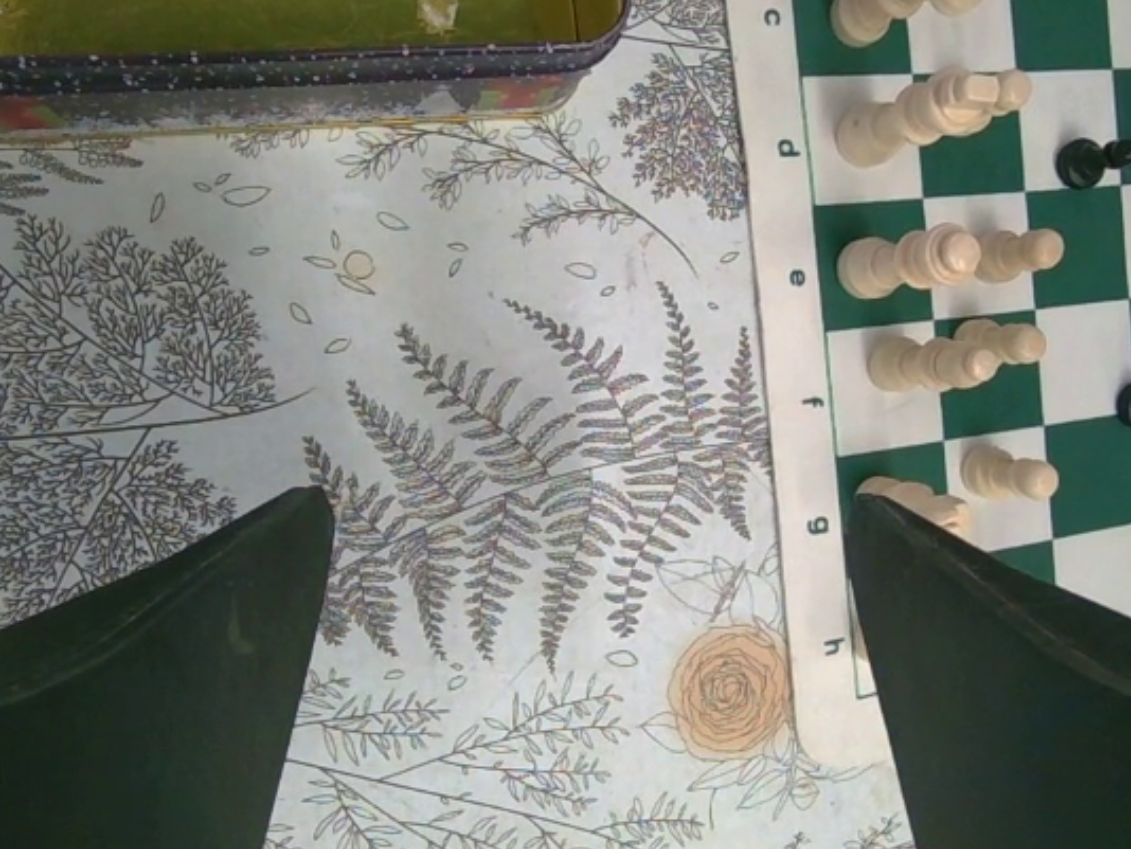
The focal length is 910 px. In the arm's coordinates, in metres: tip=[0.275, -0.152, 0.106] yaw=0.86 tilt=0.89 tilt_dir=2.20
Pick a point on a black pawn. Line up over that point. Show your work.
Black pawn: pixel (1085, 159)
Spot straight below the gripper: (499, 462)
Error right in the picture: about 0.181 m
Error up in the picture: about 0.091 m
Picture right, in the arm's axes = (cos(yaw), sin(yaw)) = (cos(0.86), sin(0.86)) = (0.652, 0.758)
Picture up, in the arm's axes = (-sin(yaw), cos(yaw)) = (-0.758, 0.652)
Move = error right * picture right + error up * picture up = 0.181 * (0.652, 0.758) + 0.091 * (-0.758, 0.652) = (0.049, 0.197) m
Target = tip + move = (0.275, -0.152) + (0.049, 0.197) = (0.324, 0.045) m
Length of the move = sqrt(0.049^2 + 0.197^2) = 0.203 m
Lined up before the move (within 0.02 m)? 0.203 >= 0.02, so no
